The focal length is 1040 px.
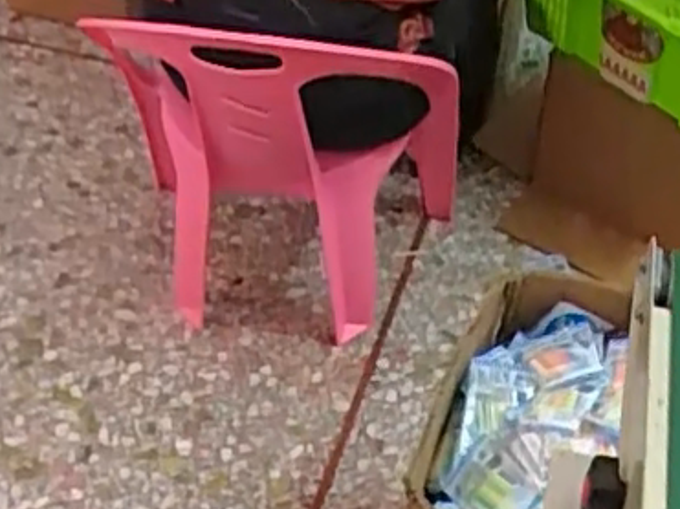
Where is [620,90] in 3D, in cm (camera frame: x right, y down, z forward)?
(42.8, -25.2, 155.5)

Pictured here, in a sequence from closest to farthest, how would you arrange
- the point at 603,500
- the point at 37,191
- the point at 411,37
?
the point at 603,500, the point at 411,37, the point at 37,191

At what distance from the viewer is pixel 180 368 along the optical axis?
1.533 m

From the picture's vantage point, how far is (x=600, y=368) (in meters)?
1.021

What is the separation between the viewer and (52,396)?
4.921 feet

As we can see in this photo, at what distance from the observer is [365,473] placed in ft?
4.630

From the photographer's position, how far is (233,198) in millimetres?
1766

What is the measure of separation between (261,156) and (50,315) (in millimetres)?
465

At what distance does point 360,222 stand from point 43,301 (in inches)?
19.34

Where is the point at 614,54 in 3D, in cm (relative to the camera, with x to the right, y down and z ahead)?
(40.4, -29.7, 149.8)

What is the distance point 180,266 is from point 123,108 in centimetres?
37.2

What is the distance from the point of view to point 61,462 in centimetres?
142.3

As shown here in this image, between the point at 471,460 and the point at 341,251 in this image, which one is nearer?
the point at 471,460

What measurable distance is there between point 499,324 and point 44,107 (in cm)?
104.7

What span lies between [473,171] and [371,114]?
0.554m

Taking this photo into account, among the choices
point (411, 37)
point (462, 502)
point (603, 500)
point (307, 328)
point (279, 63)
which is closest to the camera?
point (603, 500)

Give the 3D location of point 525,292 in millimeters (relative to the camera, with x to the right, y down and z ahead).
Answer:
(199, 41, 1106)

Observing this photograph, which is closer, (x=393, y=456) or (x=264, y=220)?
(x=393, y=456)

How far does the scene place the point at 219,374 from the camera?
1529 millimetres

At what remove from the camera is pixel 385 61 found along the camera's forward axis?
44.00 inches

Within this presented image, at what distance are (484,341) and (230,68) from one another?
1.288 ft

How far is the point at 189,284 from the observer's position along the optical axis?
1.619m

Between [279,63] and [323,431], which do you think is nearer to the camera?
[279,63]
